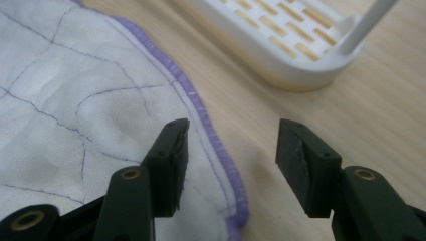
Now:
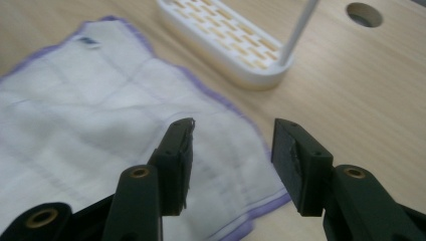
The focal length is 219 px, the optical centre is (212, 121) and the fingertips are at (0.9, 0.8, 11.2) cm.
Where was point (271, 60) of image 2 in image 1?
[325, 44]
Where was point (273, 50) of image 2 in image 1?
[327, 27]
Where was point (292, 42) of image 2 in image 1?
[370, 23]
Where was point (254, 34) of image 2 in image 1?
[297, 2]
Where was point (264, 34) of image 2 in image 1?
[313, 1]
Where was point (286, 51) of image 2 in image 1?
[357, 35]
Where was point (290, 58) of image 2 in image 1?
[360, 44]
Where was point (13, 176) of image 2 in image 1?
out of view
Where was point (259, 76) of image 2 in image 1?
[307, 72]
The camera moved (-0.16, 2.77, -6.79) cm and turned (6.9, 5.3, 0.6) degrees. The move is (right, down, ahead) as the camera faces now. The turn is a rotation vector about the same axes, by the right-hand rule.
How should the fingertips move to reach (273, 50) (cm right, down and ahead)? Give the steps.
In image 1: (327, 27)
Lens distortion: small
Without the rotation = (327, 27) rotated by (-6.9, -5.3, -0.6) degrees = (297, 59)
Disparity in x = 297 - 273 = 24 px
Pixels from centre = 297 - 212 = 85 px
Depth = (focal length × move right - pixels from centre × move ahead) / disparity = (219 × (-0.16) - 85 × (-6.79)) / 24 = (-35.04 - (-577.15)) / 24 = 542.11 / 24 = 22.6 cm
Right of the camera = (x - centre x) × depth / focal length = (273 - 212) × 22.6 / 219 = 6.3 cm
Down from the camera = (y - centre y) × depth / focal length = (50 - 121) × 22.6 / 219 = -7.3 cm
Offset = (right, down, depth) - fingertips = (6.3, -7.3, 22.6) - (0.9, 0.8, 11.2) = (5.4, -8.1, 11.4) cm
Between the fingers? no
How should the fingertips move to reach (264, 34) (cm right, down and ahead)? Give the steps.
In image 1: (313, 1)
Lens distortion: small
Without the rotation = (313, 1) rotated by (-6.9, -5.3, -0.6) degrees = (284, 36)
Disparity in x = 284 - 264 = 20 px
Pixels from centre = 284 - 212 = 72 px
Depth = (focal length × move right - pixels from centre × move ahead) / disparity = (219 × (-0.16) - 72 × (-6.79)) / 20 = (-35.04 - (-488.88)) / 20 = 453.84 / 20 = 22.7 cm
Right of the camera = (x - centre x) × depth / focal length = (264 - 212) × 22.7 / 219 = 5.4 cm
Down from the camera = (y - centre y) × depth / focal length = (34 - 121) × 22.7 / 219 = -9.0 cm
Offset = (right, down, depth) - fingertips = (5.4, -9.0, 22.7) - (0.9, 0.8, 11.2) = (4.5, -9.8, 11.5) cm
Between the fingers? no
